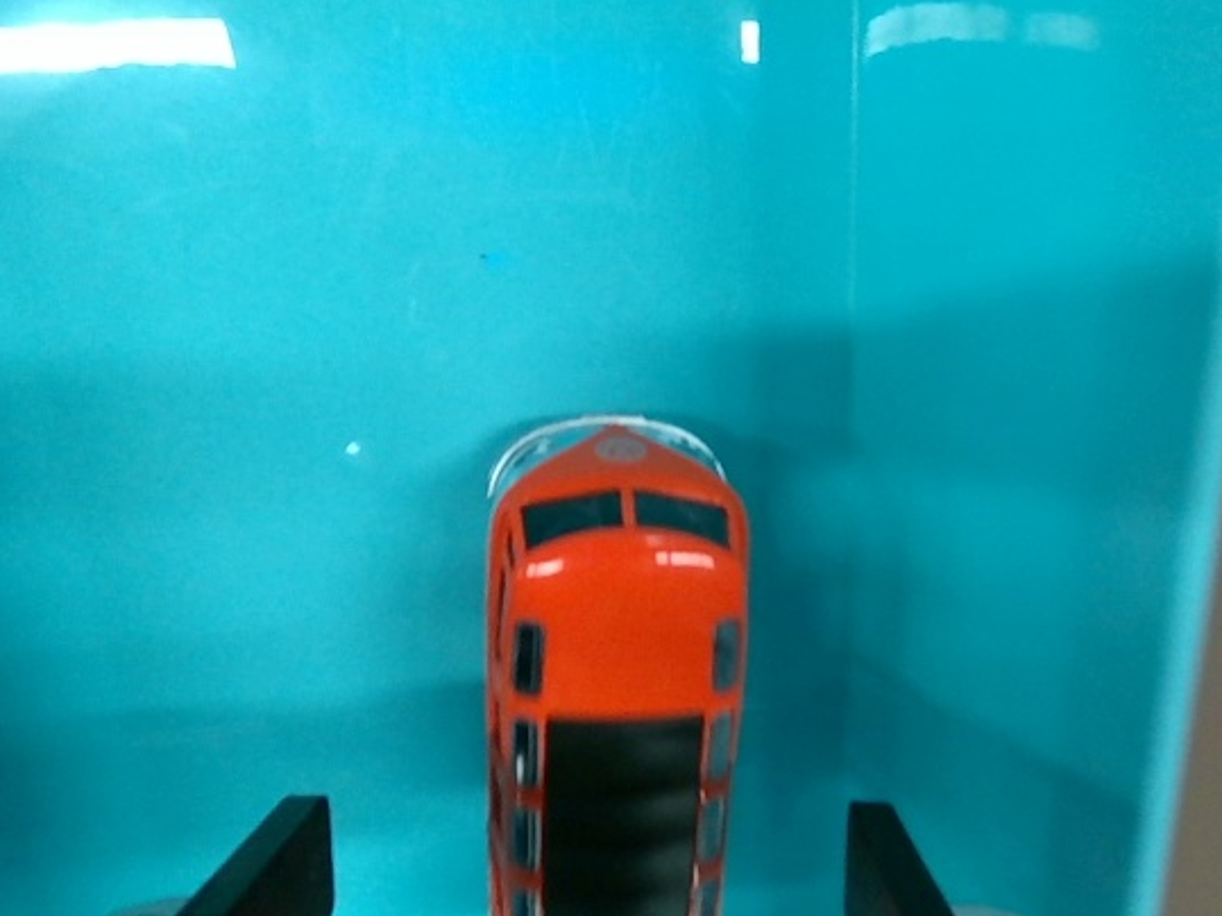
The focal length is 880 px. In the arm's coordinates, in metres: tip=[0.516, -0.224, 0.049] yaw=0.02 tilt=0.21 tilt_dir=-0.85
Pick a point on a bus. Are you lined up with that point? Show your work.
Bus: at (615, 747)
Going straight down, the gripper lands at: (595, 821)
Error right in the picture ≈ 0.003 m
Error up in the picture ≈ 0.018 m
Picture right, in the arm's axes = (cos(yaw), sin(yaw)) = (cos(0.02), sin(0.02)) = (1.000, 0.020)
Picture up, in the arm's axes = (-sin(yaw), cos(yaw)) = (-0.020, 1.000)
Move = error right × picture right + error up × picture up = 0.003 × (1.000, 0.020) + 0.018 × (-0.020, 1.000) = (0.003, 0.018) m
New position = tip + move = (0.516, -0.224) + (0.003, 0.018) = (0.519, -0.206) m
Length of the move = √(0.003² + 0.018²) = 0.018 m
Lined up (within 0.02 m)? 0.018 < 0.02, so yes
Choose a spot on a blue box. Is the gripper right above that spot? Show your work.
Blue box: at (196, 409)
Going straight down, the gripper lands at: (595, 821)
Error right in the picture ≈ -0.077 m
Error up in the picture ≈ 0.073 m
Picture right, in the arm's axes = (cos(yaw), sin(yaw)) = (cos(0.02), sin(0.02)) = (1.000, 0.020)
Picture up, in the arm's axes = (-sin(yaw), cos(yaw)) = (-0.020, 1.000)
Move = error right × picture right + error up × picture up = -0.077 × (1.000, 0.020) + 0.073 × (-0.020, 1.000) = (-0.078, 0.071) m
New position = tip + move = (0.516, -0.224) + (-0.078, 0.071) = (0.438, -0.153) m
Length of the move = √((-0.078)² + 0.071²) = 0.105 m
Lined up (within 0.02 m)? 0.105 ≥ 0.02, so no
